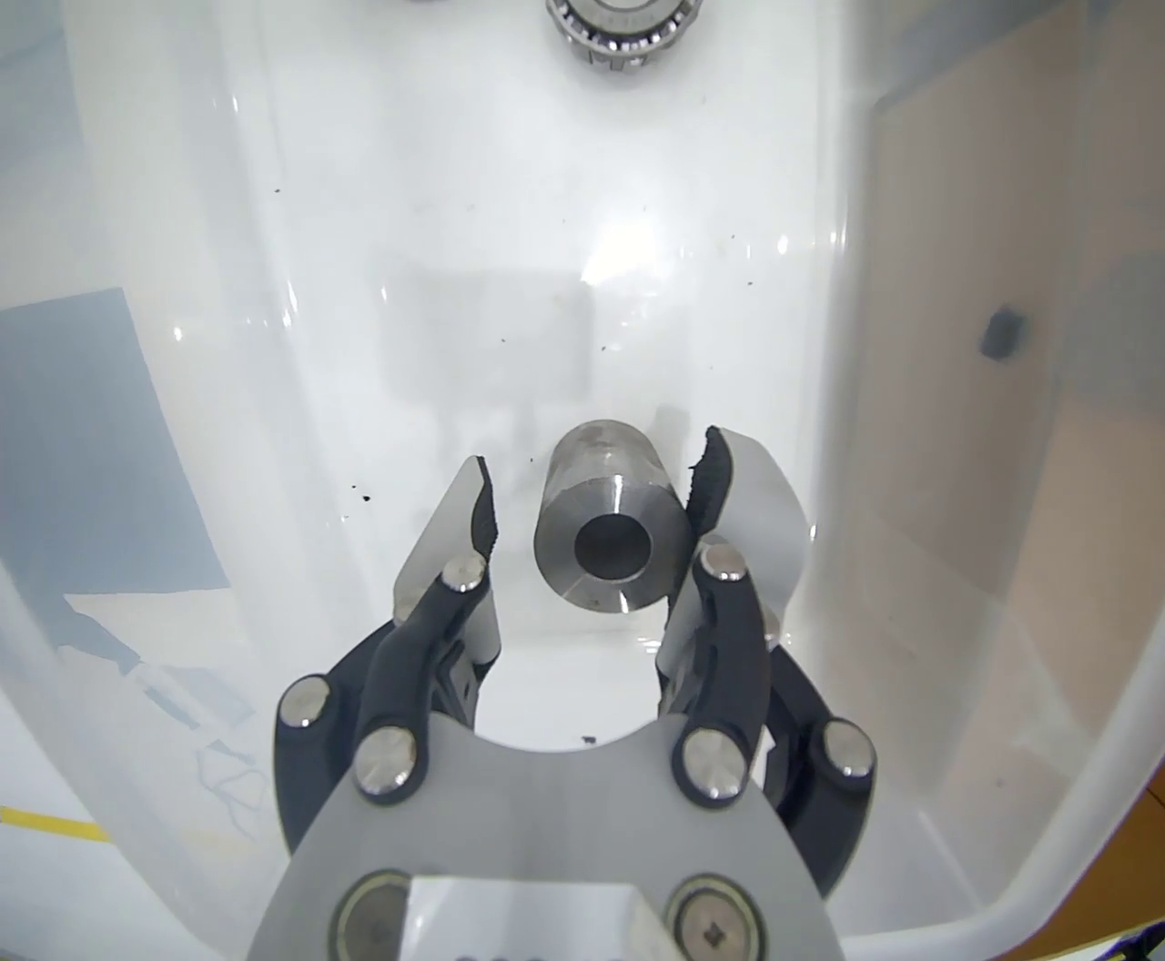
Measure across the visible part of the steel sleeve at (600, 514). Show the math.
Physical size ≈ 3.5 cm
Endpoints: (542, 503), (691, 533)
Apparent size = √((691 − 542)² + (533 − 503)²) = 152 px
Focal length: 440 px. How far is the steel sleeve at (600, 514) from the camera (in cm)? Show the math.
Depth = focal length × physical size / apparent size = 440 × 3.5 / 152 = 10.1 cm
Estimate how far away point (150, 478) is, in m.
0.156
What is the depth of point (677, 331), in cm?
13.1
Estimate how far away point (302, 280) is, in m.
0.131
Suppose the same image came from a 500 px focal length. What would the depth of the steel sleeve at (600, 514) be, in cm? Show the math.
Depth = focal length × physical size / apparent size = 500 × 3.5 / 152 = 11.5 cm
